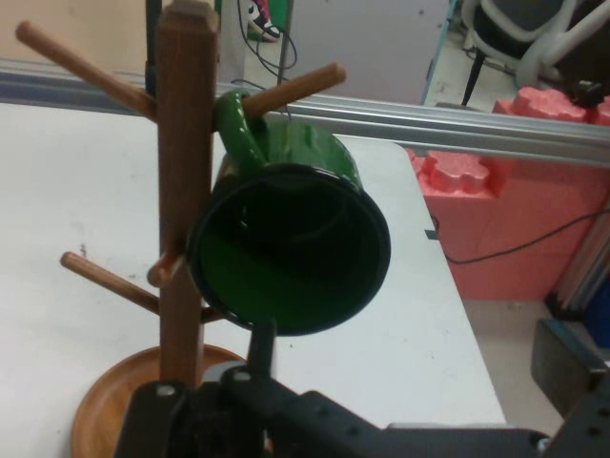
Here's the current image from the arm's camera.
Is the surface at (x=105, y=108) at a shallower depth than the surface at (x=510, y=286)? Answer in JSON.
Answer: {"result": true}
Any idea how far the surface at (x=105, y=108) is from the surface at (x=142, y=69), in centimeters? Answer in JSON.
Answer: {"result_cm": 15.6}
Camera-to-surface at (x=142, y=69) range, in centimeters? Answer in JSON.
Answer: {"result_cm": 102.9}
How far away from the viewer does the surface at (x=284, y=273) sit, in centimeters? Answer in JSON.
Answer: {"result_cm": 32.0}
